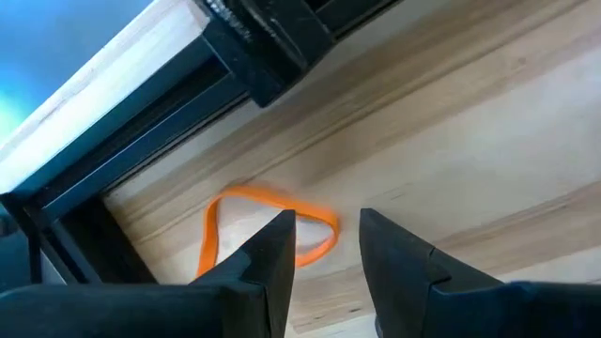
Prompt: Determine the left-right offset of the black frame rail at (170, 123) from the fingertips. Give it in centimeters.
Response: 5.2 left

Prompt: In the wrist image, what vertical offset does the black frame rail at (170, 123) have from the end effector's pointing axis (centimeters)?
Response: 3.7 up

